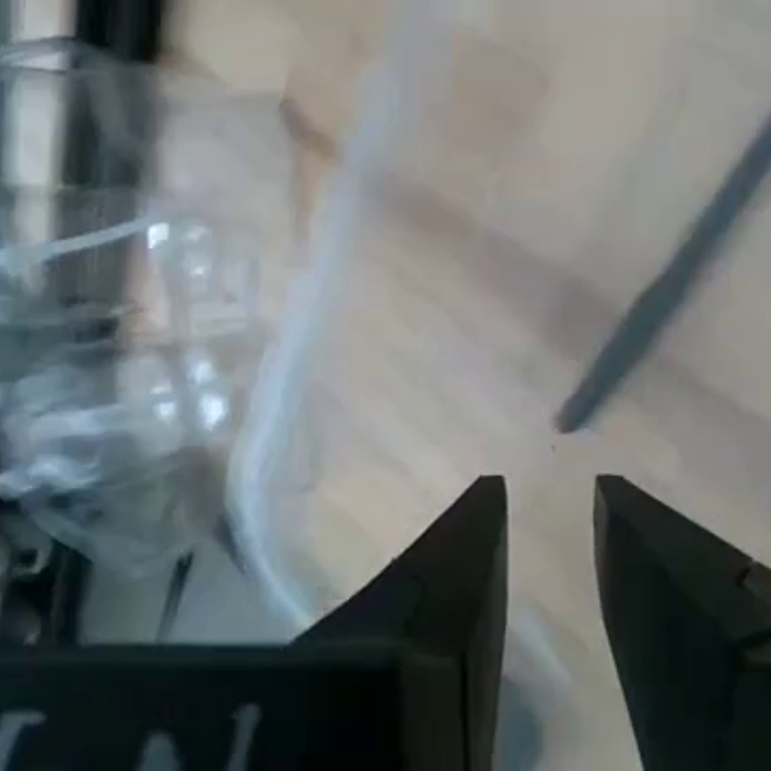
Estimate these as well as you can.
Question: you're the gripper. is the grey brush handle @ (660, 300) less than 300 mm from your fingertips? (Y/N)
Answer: Y.

